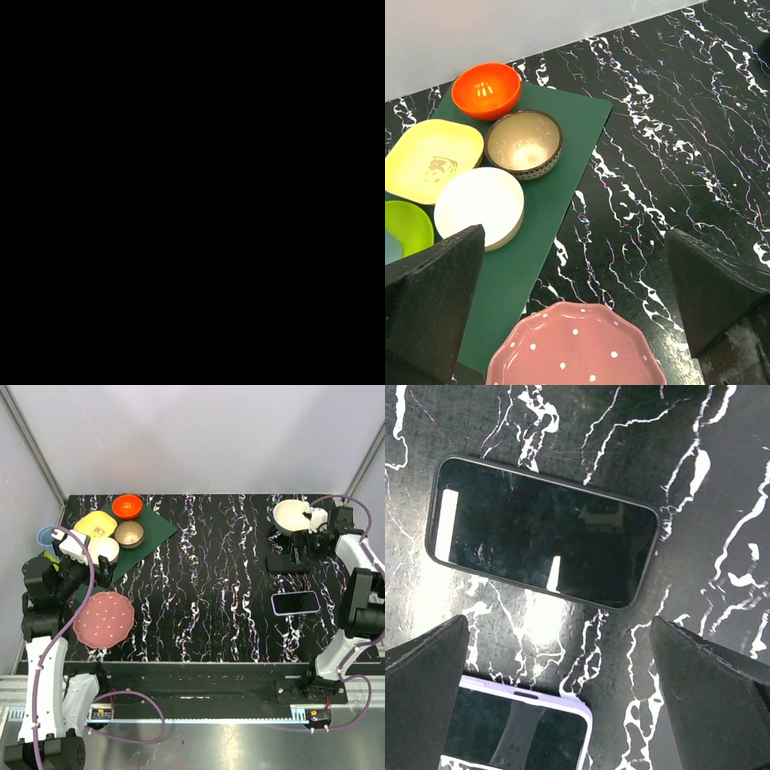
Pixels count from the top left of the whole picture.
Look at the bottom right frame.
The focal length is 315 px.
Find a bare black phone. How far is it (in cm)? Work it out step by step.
Position in the image: (543, 541)
Edge pixels: (429, 502), (649, 562)
Size in pixels = √((649 - 429)² + (562 - 502)²) = 228 px
Real size ≈ 15.0 cm
Distance = focal length × real size / size in pixels = 315 × 15.0 / 228 = 20.7 cm
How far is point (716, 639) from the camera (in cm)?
22.2
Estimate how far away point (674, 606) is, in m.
0.22
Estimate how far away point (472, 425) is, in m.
0.20
